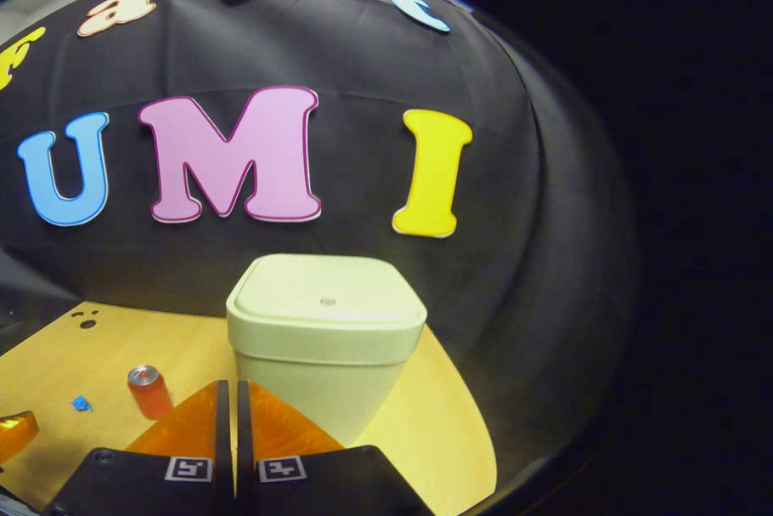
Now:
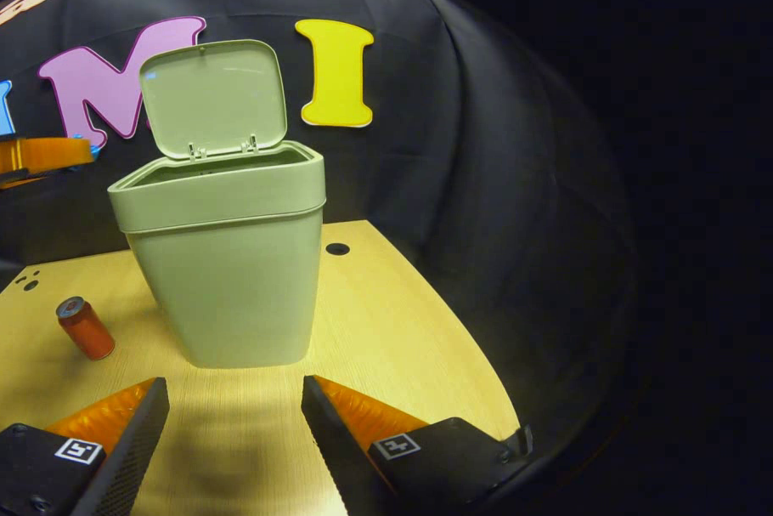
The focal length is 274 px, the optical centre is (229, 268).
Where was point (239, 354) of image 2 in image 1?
hidden
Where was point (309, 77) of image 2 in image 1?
[407, 179]
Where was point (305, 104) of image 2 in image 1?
[398, 209]
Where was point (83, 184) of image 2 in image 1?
[167, 247]
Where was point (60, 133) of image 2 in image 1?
[155, 191]
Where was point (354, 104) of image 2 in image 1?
[443, 212]
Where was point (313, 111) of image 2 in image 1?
[404, 219]
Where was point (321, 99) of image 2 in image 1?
[414, 206]
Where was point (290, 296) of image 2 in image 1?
[356, 416]
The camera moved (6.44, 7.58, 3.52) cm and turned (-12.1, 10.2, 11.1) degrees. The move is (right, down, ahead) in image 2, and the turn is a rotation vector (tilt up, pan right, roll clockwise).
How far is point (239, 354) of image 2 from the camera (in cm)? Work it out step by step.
Match in image 1: hidden, so can't triangulate
Depth by eye: about 33.9 cm
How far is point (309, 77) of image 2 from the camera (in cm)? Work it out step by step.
Match in image 1: (407, 179)
Lens distortion: too large to triangulate
Depth by eye: about 37.5 cm
